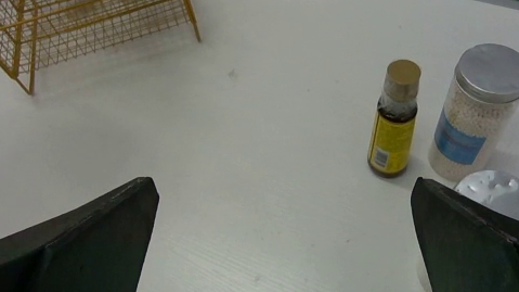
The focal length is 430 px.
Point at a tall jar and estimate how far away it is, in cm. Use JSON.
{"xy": [477, 111], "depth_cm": 35.7}
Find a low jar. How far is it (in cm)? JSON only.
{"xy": [496, 195], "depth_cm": 28.3}
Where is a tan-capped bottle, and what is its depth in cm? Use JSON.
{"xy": [393, 122], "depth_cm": 38.4}
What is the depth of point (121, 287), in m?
0.119
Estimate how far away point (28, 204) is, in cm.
49.6
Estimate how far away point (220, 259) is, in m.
0.432
